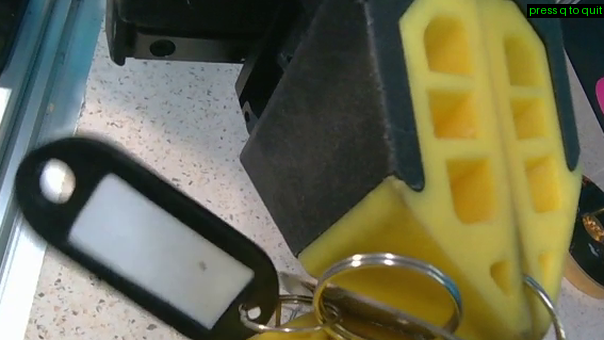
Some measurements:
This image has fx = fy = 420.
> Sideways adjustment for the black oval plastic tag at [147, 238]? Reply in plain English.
For the black oval plastic tag at [147, 238]: 34 mm left.
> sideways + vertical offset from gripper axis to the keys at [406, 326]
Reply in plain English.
Just 13 mm right and 18 mm up.
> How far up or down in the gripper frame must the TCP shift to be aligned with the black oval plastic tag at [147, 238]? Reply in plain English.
A correction of 28 mm up.
